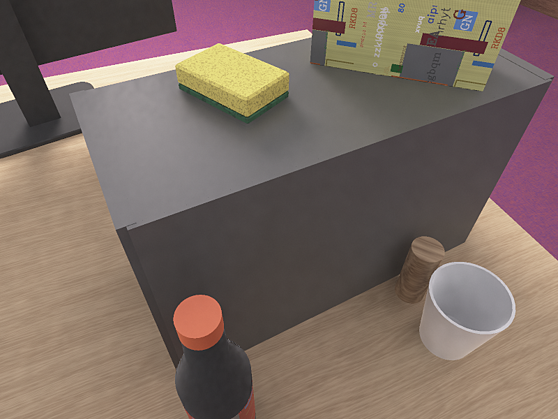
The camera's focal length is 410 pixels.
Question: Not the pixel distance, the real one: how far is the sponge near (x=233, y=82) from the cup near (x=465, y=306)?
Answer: roughly 371mm

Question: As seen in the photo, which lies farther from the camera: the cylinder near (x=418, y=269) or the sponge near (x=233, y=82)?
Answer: My answer is the cylinder.

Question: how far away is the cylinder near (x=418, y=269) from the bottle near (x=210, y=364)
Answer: roughly 288mm

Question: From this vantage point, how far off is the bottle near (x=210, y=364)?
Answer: That's 280mm.

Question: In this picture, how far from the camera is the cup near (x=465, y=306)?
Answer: It's roughly 493mm from the lens.

